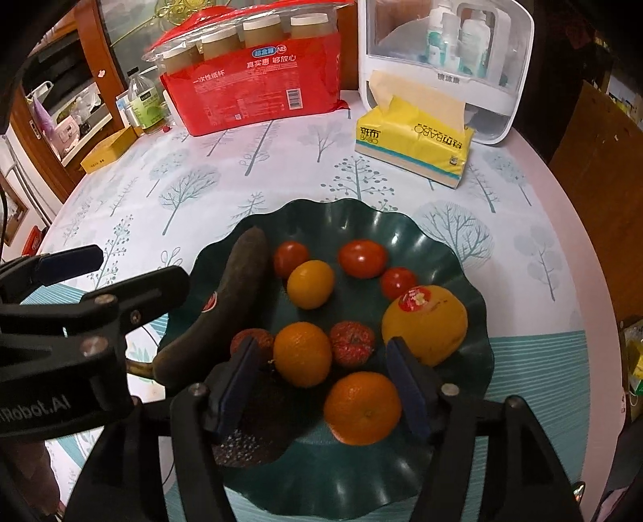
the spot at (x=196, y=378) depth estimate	137 mm.
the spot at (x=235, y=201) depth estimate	252 mm.
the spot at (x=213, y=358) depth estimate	142 mm.
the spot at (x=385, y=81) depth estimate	224 mm.
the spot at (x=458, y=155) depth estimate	205 mm.
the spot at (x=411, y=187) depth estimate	245 mm.
